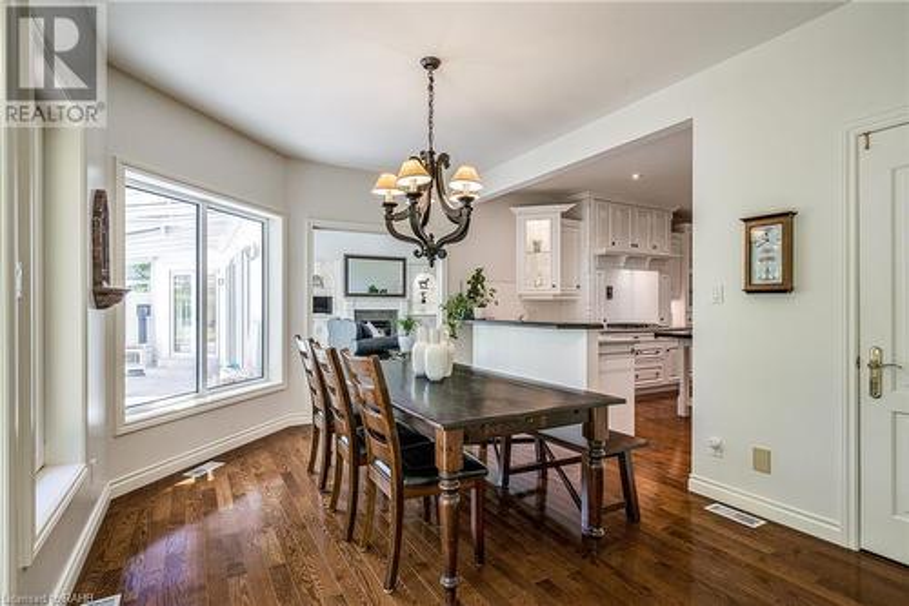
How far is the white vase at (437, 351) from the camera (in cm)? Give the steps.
Edge pixels: (436, 328), (438, 381)
Physical size: about 31.0 cm
Size in the image = sqrt((438 - 436)^2 + (381 - 328)^2) = 53 px
Focal length: about 460 px
Depth = focal length * physical size / size in the image = 460 * 31.0 / 53 = 269.1 cm
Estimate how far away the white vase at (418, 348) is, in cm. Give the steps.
Edge pixels: (420, 325), (416, 376)
Physical size: about 31.7 cm
Size in the image = sqrt((420 - 416)^2 + (376 - 325)^2) = 51 px
Depth = focal length * physical size / size in the image = 460 * 31.7 / 51 = 285.9 cm
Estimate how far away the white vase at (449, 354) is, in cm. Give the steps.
Edge pixels: (447, 332), (445, 377)
Physical size: about 27.3 cm
Size in the image = sqrt((447 - 445)^2 + (377 - 332)^2) = 45 px
Depth = focal length * physical size / size in the image = 460 * 27.3 / 45 = 279.1 cm
